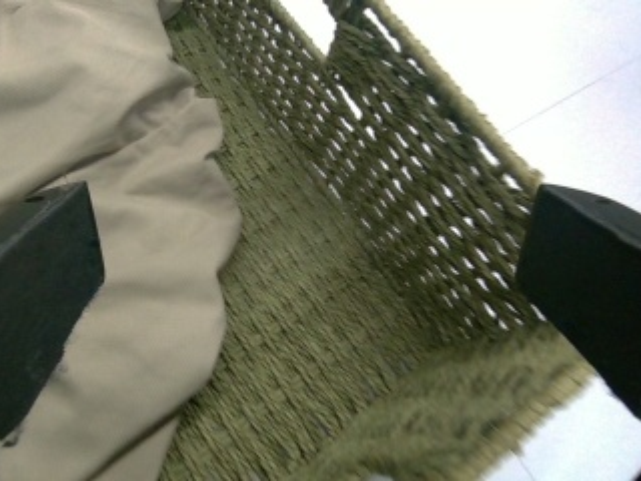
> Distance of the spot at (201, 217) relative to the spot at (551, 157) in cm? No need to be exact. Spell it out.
twenty-six centimetres
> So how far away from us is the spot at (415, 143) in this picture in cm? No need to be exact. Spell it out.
eighteen centimetres
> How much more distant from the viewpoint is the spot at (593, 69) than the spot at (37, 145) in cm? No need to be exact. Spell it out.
twenty centimetres
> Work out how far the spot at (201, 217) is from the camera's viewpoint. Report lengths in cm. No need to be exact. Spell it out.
twenty-one centimetres
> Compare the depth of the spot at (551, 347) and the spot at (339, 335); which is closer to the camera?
the spot at (551, 347)
